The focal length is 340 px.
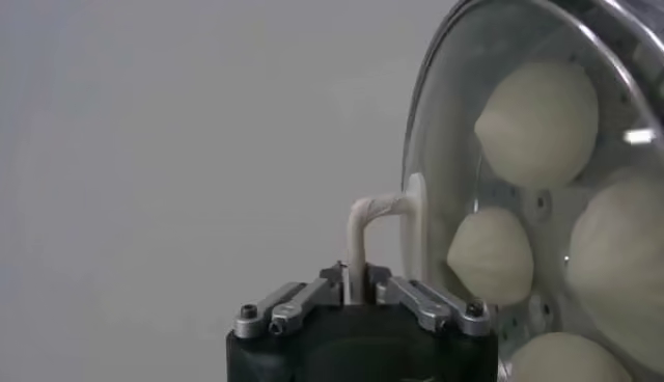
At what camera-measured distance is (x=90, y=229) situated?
1.483ft

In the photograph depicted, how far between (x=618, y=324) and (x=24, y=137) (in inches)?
23.80

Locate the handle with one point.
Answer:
(365, 222)

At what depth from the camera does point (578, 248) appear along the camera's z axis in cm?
12.8

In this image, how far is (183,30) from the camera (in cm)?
45.0

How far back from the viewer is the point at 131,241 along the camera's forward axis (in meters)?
0.46

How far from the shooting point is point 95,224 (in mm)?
453

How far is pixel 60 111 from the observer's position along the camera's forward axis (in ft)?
1.44

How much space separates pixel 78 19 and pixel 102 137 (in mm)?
152

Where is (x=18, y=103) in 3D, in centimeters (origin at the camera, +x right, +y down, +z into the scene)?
(-40.4, -11.4, 43.3)

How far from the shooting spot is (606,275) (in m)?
0.12

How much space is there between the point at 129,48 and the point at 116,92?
0.199 feet

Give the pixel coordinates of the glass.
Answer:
(446,135)

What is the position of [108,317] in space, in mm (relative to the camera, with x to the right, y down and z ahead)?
(-309, 170, 463)

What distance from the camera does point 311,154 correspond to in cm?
47.5

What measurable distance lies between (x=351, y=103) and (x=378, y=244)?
0.21 m

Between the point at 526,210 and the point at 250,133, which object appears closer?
the point at 526,210
